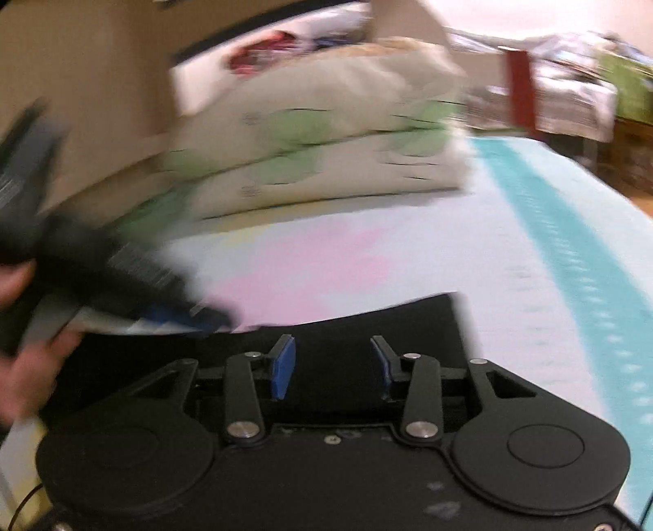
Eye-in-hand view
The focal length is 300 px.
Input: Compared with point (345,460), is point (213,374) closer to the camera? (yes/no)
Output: No
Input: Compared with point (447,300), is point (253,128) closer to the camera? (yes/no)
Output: No
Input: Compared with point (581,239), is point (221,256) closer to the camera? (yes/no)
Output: No
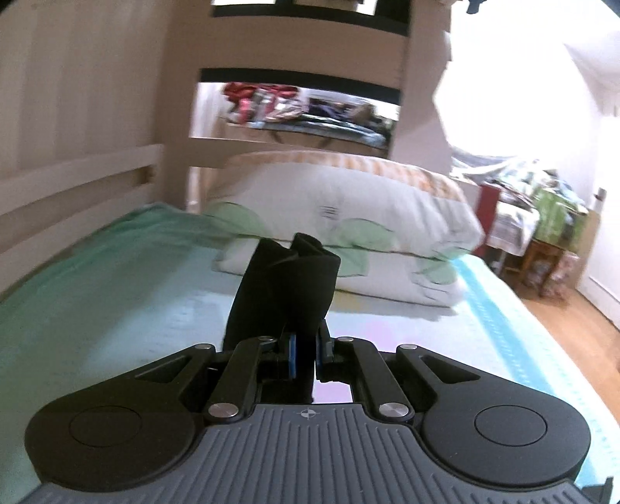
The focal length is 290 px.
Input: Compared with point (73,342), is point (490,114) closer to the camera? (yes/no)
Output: No
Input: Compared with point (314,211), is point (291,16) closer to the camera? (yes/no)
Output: No
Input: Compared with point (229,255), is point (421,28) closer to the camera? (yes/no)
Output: No
